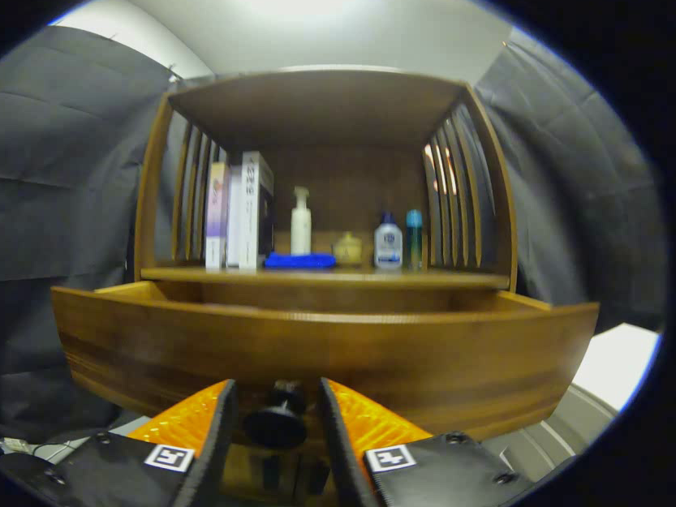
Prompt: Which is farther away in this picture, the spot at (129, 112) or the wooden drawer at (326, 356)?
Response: the spot at (129, 112)

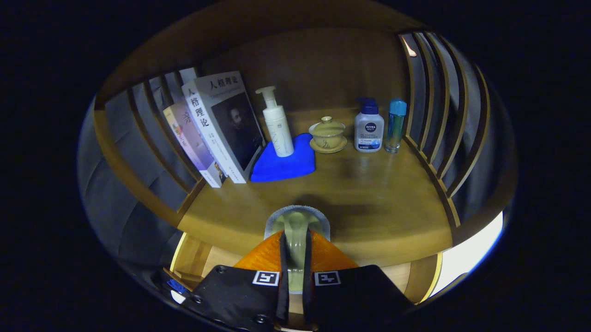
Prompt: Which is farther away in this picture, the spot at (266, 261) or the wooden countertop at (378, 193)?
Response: the wooden countertop at (378, 193)

